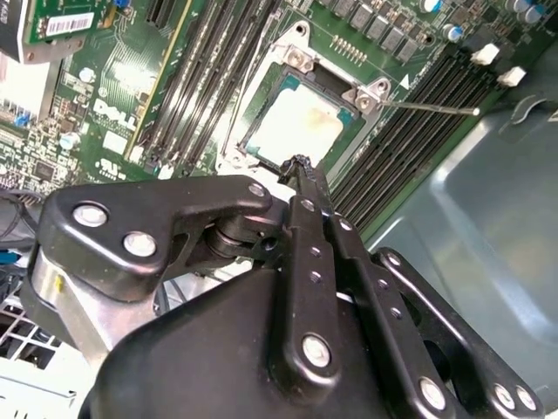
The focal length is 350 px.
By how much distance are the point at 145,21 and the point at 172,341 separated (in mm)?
182

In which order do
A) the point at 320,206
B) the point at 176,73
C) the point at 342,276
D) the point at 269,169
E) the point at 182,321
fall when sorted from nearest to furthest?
the point at 182,321 < the point at 342,276 < the point at 320,206 < the point at 176,73 < the point at 269,169

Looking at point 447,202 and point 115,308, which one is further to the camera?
point 447,202

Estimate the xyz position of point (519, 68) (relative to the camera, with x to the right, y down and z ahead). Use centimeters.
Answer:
(12.4, -7.1, 17.6)

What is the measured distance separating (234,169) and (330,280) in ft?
0.480

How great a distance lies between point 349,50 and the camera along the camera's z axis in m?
0.188

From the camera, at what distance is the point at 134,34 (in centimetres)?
18.7

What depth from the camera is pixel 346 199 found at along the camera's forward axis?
0.235 m

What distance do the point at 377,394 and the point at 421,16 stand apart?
7.24 inches

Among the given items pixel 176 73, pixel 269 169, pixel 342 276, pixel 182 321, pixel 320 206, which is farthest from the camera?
pixel 269 169

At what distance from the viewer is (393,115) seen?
0.680 feet

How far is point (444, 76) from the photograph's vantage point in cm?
19.3

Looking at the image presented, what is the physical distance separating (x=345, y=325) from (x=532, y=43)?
0.196 m

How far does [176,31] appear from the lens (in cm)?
15.6

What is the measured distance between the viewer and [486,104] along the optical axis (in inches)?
7.91

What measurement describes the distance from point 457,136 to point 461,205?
0.046m

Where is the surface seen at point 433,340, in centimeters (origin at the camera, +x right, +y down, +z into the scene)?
(4.8, 4.1, 10.6)

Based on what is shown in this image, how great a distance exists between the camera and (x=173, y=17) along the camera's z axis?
0.595 ft

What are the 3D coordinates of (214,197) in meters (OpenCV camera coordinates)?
(-0.018, -0.003, 0.101)

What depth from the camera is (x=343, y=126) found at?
8.08 inches

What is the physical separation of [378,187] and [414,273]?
11.5cm

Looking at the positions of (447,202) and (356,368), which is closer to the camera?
(356,368)

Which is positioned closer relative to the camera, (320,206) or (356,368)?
(356,368)
